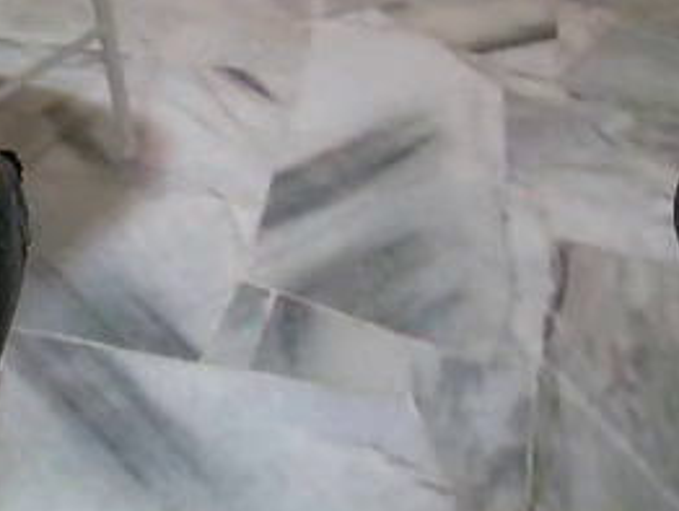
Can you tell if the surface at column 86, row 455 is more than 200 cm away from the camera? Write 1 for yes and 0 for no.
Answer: 0
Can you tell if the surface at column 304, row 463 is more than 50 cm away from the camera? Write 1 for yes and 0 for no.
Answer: 1
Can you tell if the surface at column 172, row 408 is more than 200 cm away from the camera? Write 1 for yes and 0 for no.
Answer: 0
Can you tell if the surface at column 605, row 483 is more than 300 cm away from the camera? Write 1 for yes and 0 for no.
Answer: 0
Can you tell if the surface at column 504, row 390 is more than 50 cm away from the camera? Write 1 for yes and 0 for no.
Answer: 1
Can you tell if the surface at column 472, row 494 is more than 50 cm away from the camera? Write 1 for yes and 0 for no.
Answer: 1
